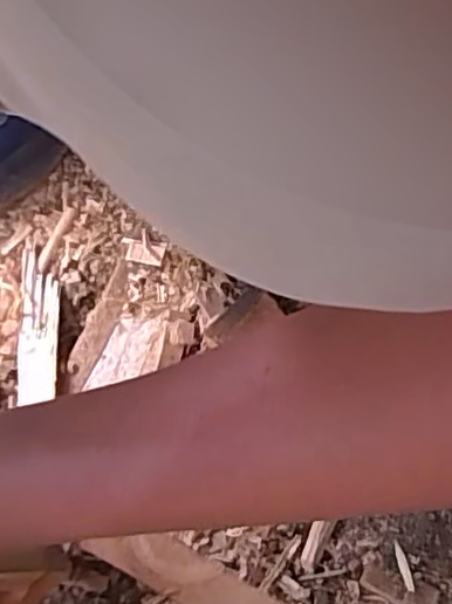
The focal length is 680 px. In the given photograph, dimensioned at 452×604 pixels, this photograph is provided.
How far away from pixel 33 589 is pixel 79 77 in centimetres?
29.4

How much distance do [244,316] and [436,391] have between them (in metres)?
0.310

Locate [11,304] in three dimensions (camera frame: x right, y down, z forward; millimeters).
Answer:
(-149, 3, 523)

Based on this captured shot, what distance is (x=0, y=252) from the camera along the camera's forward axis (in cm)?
54.5

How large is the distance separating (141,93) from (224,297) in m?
0.377

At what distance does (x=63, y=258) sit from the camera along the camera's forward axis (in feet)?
1.741

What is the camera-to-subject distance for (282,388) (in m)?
0.176

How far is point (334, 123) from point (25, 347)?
420 mm

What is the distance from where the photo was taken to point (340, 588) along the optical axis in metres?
0.406

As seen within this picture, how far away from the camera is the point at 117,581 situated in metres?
0.439

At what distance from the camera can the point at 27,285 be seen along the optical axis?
1.713 ft

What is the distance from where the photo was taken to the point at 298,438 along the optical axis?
0.170 metres

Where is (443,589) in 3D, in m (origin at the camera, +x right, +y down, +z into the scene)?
(0.136, 0.181, 0.402)

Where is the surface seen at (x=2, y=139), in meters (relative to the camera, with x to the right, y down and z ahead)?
(-0.154, -0.115, 0.527)

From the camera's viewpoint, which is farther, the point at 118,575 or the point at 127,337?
the point at 127,337

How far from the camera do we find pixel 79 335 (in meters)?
0.509

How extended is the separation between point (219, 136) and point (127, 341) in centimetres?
39.0

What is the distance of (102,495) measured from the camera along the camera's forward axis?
18.6 centimetres

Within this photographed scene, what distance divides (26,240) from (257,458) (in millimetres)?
408
